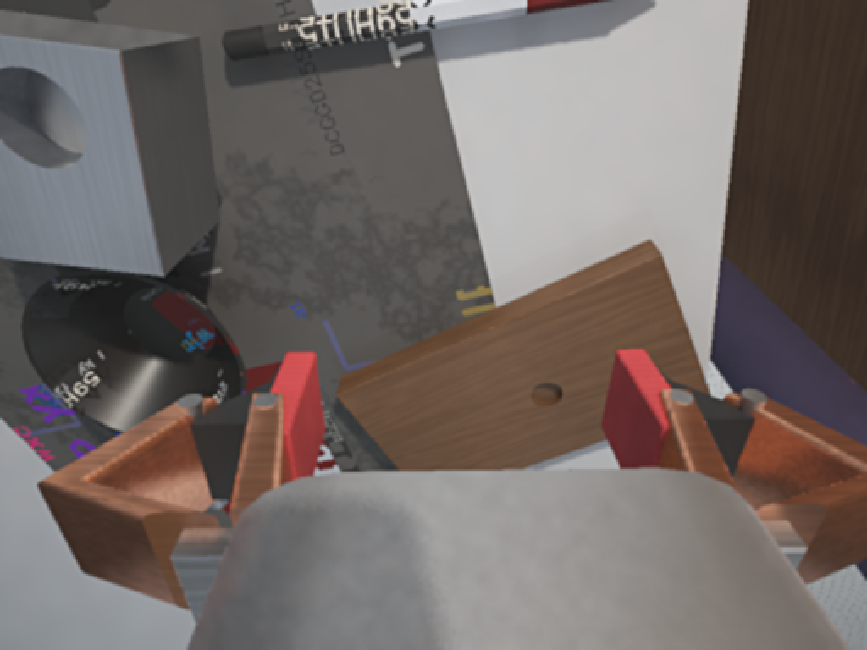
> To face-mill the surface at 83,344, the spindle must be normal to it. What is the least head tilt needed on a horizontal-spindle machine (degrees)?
37°
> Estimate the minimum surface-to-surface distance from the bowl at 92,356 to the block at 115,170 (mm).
7mm
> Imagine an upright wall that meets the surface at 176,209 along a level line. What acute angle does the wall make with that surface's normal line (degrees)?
90°
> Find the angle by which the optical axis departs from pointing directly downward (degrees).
33°
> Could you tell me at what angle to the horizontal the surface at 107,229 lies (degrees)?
0°
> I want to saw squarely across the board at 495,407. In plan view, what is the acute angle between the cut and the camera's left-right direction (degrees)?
59°
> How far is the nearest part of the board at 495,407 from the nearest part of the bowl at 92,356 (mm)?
40mm
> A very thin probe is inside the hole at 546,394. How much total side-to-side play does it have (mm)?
14mm
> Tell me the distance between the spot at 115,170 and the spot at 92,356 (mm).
104mm
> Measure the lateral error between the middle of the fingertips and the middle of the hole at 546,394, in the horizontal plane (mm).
74mm
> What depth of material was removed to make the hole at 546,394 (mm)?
4mm
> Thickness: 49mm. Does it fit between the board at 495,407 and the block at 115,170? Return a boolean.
true
